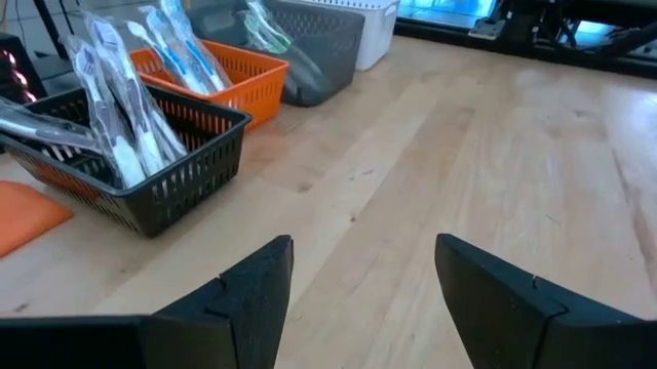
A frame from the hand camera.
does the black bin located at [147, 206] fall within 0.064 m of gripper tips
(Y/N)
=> N
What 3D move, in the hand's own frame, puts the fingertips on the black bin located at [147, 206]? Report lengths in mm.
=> Left 124 mm, then down 26 mm, then forward 92 mm
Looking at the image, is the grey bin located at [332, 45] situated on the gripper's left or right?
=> Left
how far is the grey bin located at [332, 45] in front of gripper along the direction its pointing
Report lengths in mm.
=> Roughly 312 mm
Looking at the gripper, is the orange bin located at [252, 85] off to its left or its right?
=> Left
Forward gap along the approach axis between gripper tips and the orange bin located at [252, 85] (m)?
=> Roughly 0.232 m
